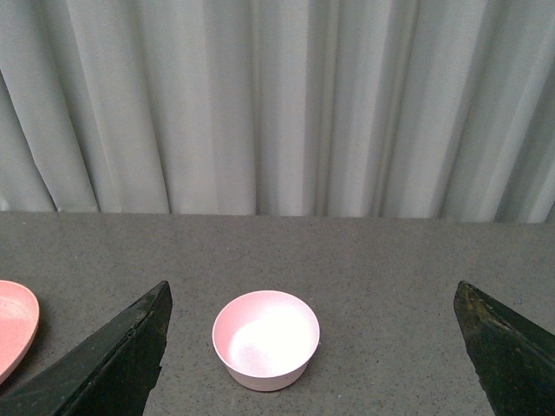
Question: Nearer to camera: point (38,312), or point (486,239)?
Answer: point (38,312)

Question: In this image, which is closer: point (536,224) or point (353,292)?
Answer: point (353,292)

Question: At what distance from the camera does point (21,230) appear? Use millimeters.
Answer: 641

